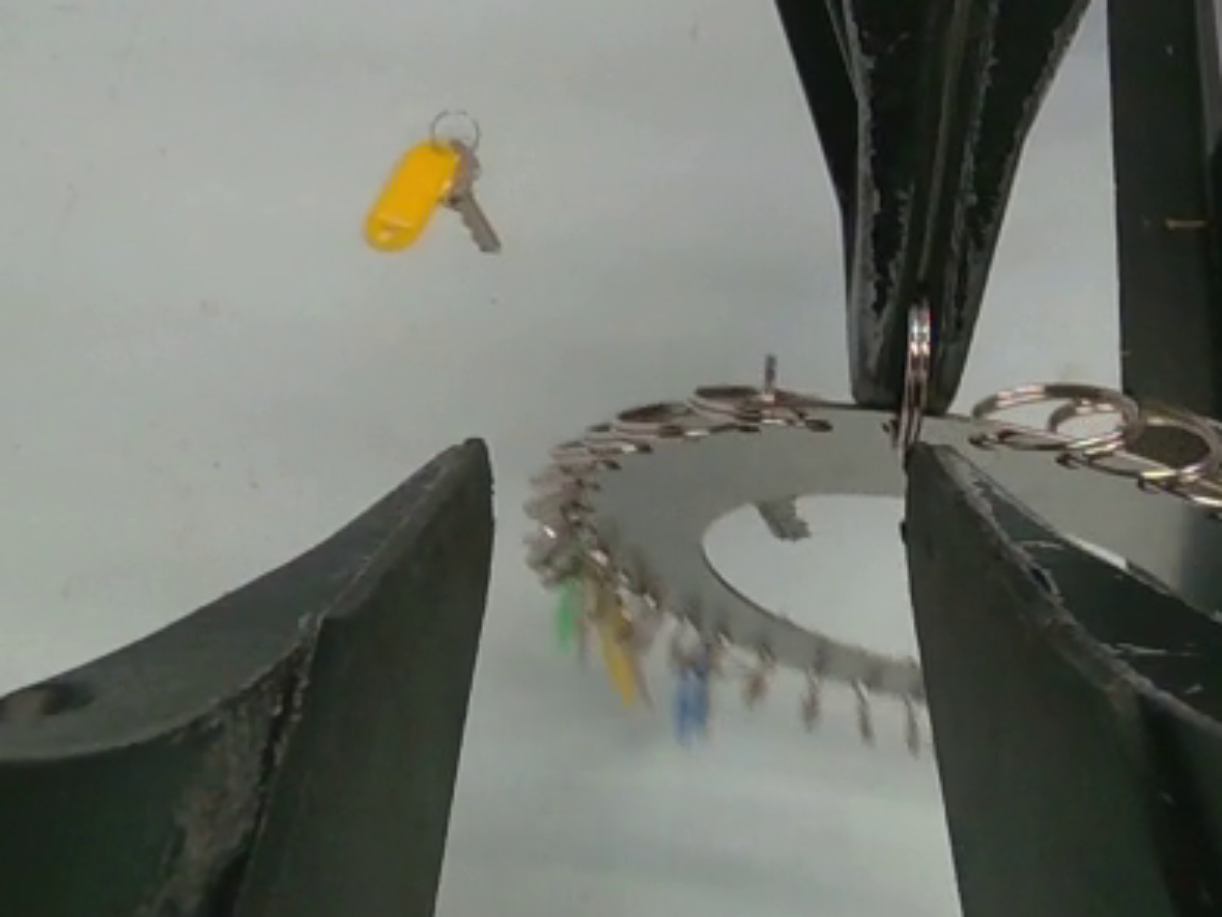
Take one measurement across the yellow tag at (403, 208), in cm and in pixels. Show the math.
Physical size ≈ 4.9 cm
Endpoints: (378, 246), (447, 143)
Apparent size = sqrt((447 - 378)^2 + (246 - 143)^2) = 124 px
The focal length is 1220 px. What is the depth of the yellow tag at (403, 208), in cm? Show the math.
Depth = focal length * physical size / apparent size = 1220 * 4.9 / 124 = 48.2 cm
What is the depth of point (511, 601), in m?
0.379
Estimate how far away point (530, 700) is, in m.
0.364
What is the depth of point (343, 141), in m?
0.475
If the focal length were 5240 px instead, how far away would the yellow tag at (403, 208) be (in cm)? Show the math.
Depth = focal length * physical size / apparent size = 5240 * 4.9 / 124 = 207.1 cm
